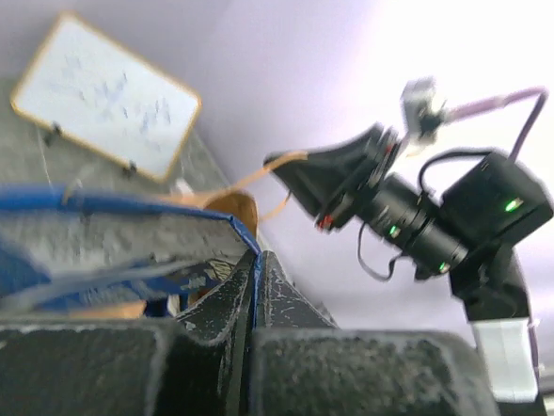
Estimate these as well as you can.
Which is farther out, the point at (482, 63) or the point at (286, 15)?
That's the point at (286, 15).
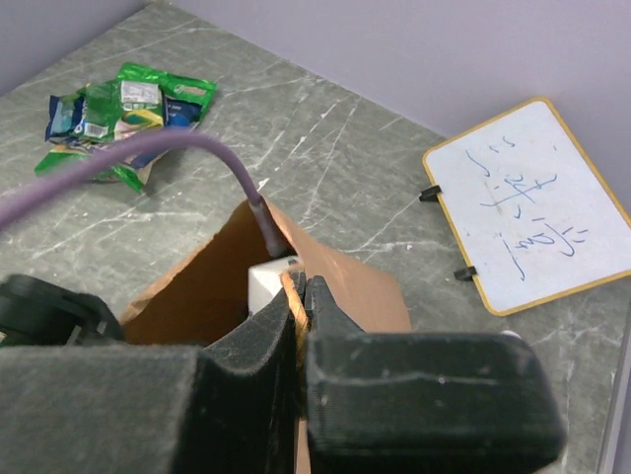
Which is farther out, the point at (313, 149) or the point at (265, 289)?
That's the point at (313, 149).
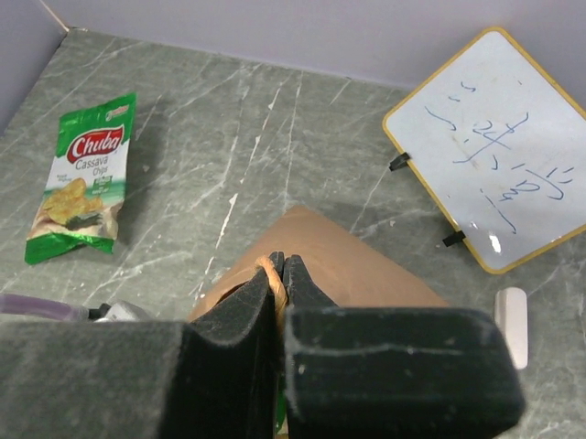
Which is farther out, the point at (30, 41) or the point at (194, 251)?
That's the point at (30, 41).
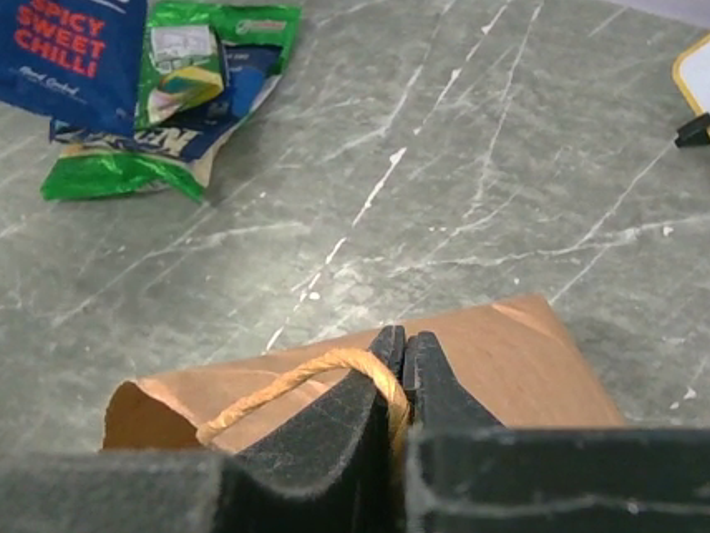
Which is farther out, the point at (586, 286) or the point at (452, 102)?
That's the point at (452, 102).
